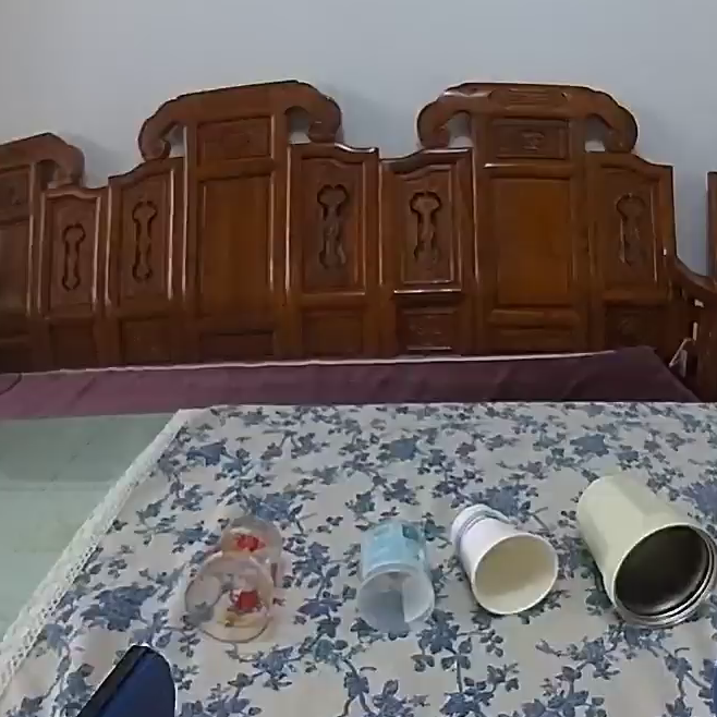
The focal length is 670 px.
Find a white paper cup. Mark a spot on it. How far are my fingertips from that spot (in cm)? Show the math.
Where the fingertips would meet: at (445, 632), depth ≈ 13.1 cm
White paper cup: at (511, 566), depth ≈ 51.6 cm
Ahead = object depth - fingertip depth = 51.6 - 13.1 = 38.5 cm
Right of the fingertips ≈ 5.1 cm
Down from the fingertips ≈ 4.9 cm
Straight-line distance = sqrt(ahead^2 + right^2 + down^2) = sqrt(38.5^2 + 5.1^2 + 4.9^2) = 39.1 cm
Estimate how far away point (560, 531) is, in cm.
63.9
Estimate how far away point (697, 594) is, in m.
0.505
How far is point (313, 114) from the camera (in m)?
1.436
